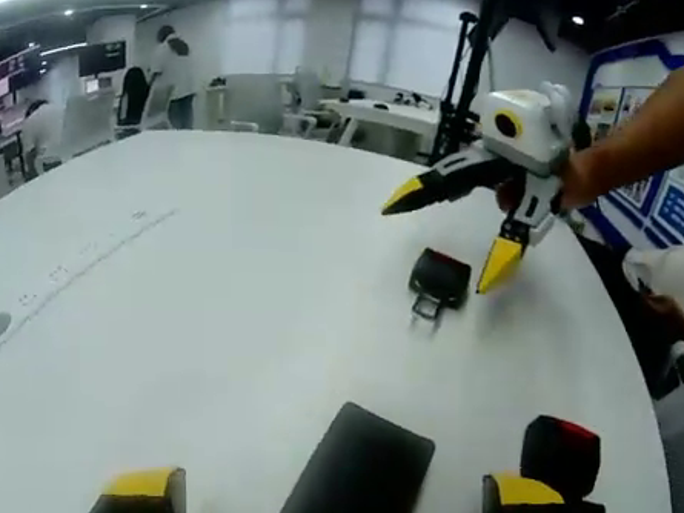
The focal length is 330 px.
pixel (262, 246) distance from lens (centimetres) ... 31.3
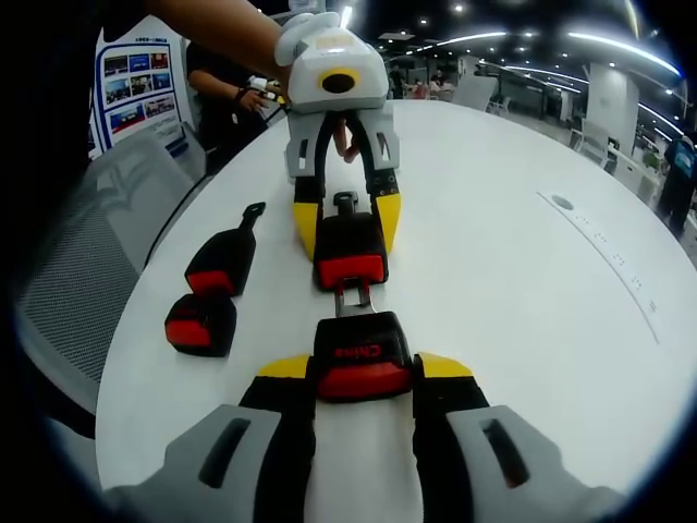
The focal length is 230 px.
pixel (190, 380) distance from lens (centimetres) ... 11.4
